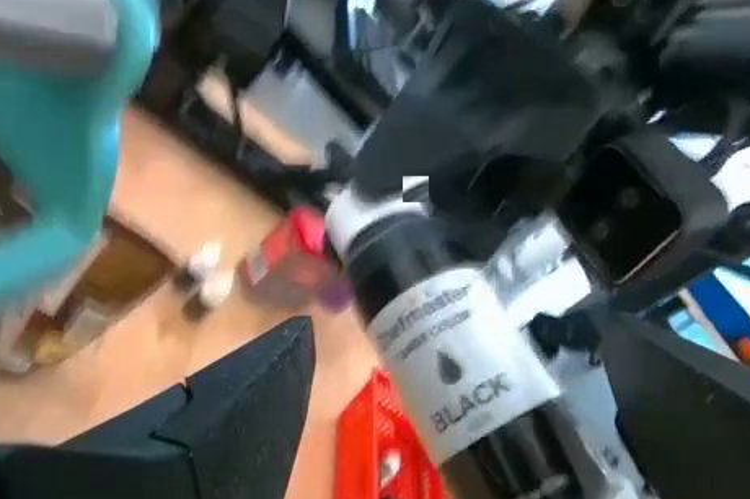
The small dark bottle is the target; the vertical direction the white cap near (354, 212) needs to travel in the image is down.
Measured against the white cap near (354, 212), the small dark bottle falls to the right in the image.
